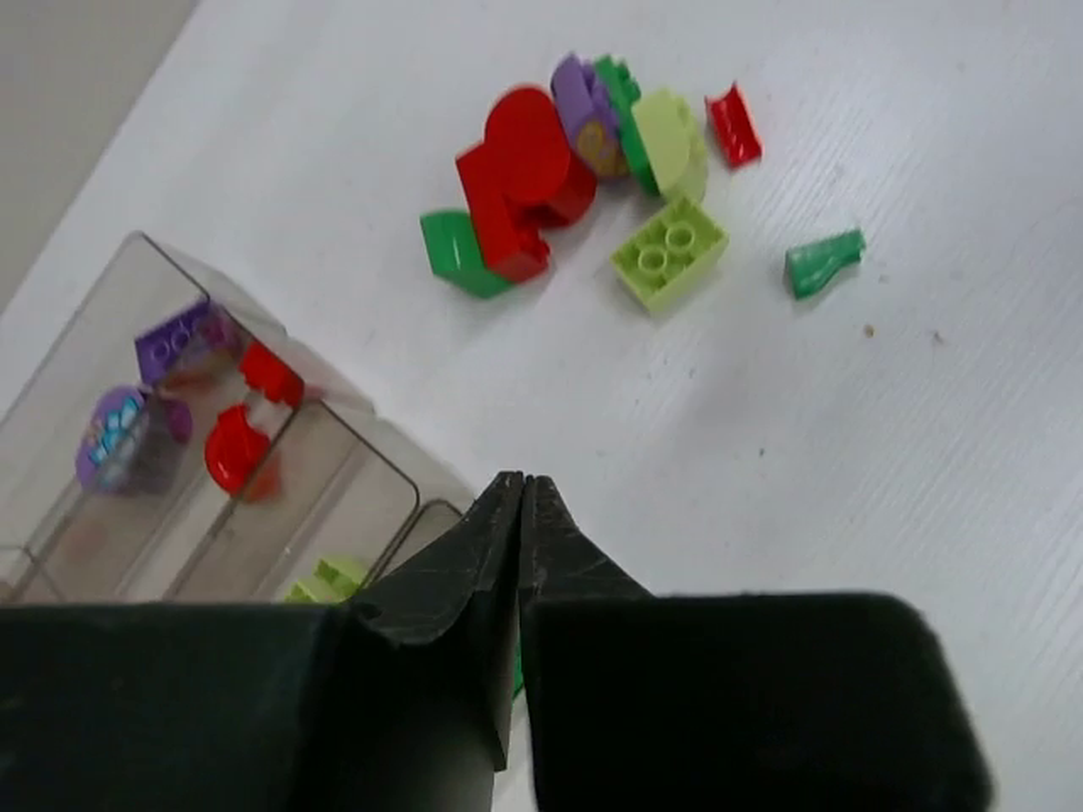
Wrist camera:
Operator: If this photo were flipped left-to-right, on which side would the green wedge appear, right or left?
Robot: Left
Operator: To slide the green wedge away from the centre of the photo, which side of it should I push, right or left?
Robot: Left
